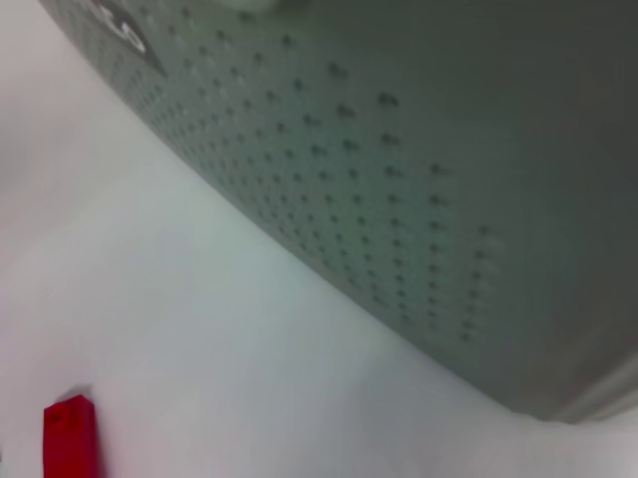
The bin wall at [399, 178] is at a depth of 109 mm.
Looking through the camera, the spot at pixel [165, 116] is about 206 mm away.
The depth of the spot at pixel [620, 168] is 67 mm.
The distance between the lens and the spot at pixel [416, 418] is 205 mm.
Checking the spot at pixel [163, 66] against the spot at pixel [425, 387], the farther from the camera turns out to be the spot at pixel [425, 387].
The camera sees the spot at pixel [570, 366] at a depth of 132 mm.
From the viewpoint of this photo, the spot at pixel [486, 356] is 160 mm away.
